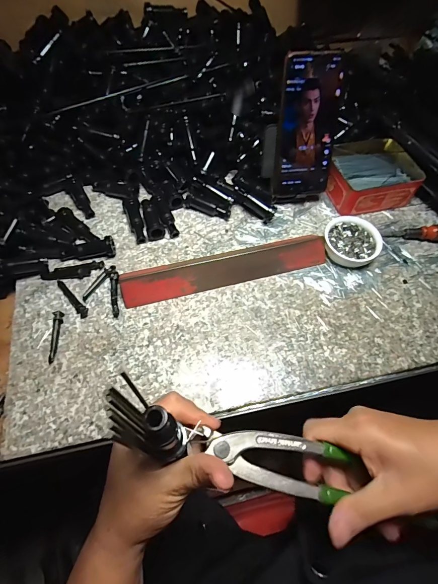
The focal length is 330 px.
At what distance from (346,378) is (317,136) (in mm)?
310

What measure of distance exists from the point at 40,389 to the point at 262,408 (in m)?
0.23

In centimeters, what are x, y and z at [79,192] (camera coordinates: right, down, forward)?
(-19.5, -14.0, 46.1)

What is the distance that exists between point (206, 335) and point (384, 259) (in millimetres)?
266

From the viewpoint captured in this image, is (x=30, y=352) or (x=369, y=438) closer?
(x=369, y=438)

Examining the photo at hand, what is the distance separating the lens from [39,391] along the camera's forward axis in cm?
33.5

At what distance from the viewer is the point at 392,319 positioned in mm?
399

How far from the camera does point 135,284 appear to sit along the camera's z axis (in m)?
0.38

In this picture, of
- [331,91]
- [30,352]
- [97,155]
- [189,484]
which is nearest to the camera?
[189,484]

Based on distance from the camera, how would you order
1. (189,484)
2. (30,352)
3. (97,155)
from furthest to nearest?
1. (97,155)
2. (30,352)
3. (189,484)

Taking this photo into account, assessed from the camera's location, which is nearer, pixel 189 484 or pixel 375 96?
pixel 189 484

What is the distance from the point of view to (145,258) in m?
0.43

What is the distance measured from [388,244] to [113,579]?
0.47 meters

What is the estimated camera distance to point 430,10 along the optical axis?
56.7 centimetres

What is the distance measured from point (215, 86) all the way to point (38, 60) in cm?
26.6

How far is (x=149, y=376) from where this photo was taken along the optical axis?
348 millimetres

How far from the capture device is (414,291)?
1.378 ft

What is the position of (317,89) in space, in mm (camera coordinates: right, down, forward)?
(120, -246, 399)

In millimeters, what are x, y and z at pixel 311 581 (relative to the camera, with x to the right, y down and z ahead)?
(67, 209, 237)

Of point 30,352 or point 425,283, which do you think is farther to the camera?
point 425,283

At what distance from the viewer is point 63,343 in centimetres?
36.1

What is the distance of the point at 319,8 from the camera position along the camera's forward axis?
559 mm

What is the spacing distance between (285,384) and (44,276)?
31.0cm
